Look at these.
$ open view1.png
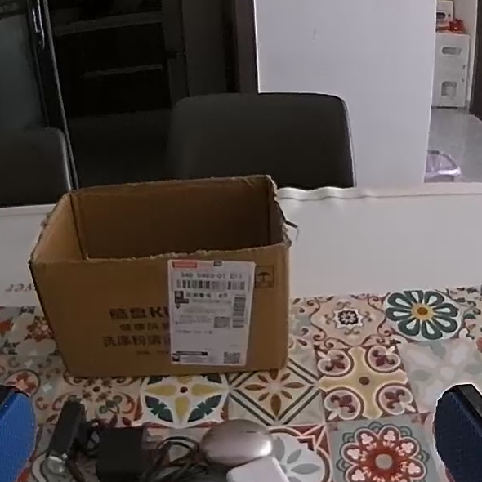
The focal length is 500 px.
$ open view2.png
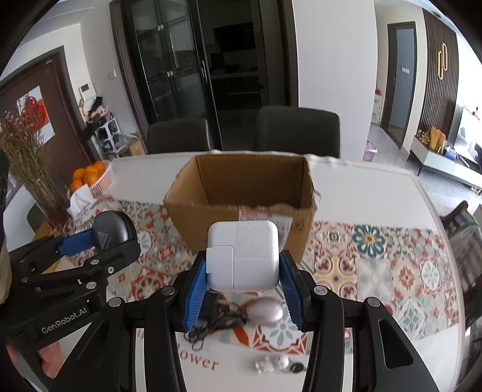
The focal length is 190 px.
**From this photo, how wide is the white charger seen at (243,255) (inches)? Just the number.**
1.7

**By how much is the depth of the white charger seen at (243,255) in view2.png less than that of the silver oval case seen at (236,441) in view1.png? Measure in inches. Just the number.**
11.8

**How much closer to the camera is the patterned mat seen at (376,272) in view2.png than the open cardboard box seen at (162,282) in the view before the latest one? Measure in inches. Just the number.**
5.7

